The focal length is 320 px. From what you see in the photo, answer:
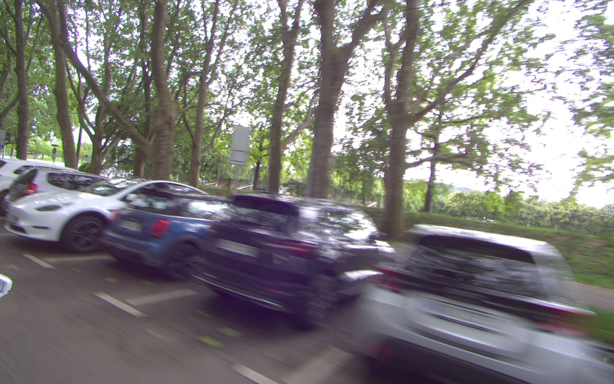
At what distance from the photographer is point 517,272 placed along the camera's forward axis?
8.81 ft

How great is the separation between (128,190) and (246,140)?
14.2 feet

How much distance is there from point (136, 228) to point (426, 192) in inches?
952

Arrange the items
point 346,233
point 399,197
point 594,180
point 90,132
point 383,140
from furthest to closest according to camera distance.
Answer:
point 90,132
point 594,180
point 383,140
point 399,197
point 346,233

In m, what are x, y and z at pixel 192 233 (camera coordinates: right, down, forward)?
(-1.93, 0.53, 5.24)

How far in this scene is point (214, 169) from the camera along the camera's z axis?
140 feet

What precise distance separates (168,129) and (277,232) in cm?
1020

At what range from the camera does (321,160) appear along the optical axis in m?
8.13

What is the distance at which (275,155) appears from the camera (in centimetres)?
1796

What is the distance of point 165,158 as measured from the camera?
11.9 m

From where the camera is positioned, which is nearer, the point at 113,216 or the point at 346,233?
the point at 346,233

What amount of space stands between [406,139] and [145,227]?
39.4ft

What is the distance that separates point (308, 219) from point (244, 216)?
2.50 feet

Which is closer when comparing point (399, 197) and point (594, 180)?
point (399, 197)

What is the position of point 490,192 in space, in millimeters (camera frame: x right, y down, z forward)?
(14602, -600, 25259)

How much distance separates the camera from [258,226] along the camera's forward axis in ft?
11.9

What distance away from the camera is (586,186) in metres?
19.7

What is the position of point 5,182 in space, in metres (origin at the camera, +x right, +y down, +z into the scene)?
(-8.44, -0.47, 8.78)

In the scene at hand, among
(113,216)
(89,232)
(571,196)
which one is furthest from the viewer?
(571,196)

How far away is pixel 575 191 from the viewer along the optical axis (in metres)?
20.2

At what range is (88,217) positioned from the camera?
598cm

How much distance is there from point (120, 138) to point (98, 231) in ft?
98.6
